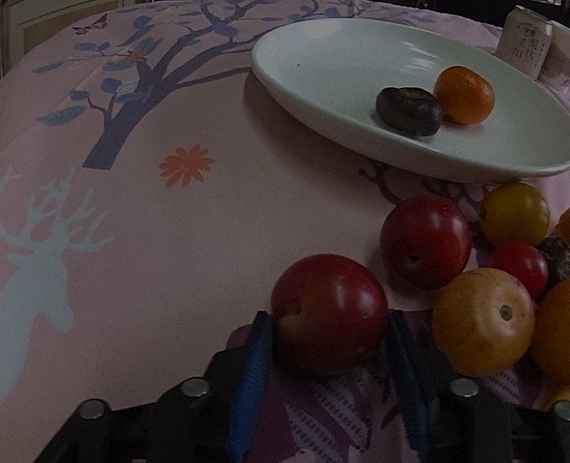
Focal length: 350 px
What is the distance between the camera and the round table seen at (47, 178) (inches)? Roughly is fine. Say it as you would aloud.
seven inches
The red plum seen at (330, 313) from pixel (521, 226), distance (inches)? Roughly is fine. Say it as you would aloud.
four inches
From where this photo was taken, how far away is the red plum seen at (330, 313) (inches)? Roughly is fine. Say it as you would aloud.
four inches
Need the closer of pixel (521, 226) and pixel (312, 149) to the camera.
pixel (521, 226)
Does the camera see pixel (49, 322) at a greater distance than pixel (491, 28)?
no
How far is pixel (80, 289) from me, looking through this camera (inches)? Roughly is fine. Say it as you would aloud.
six inches
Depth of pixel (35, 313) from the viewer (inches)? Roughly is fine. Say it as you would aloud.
five inches
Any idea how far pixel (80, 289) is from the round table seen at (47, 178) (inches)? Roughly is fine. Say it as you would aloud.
four inches
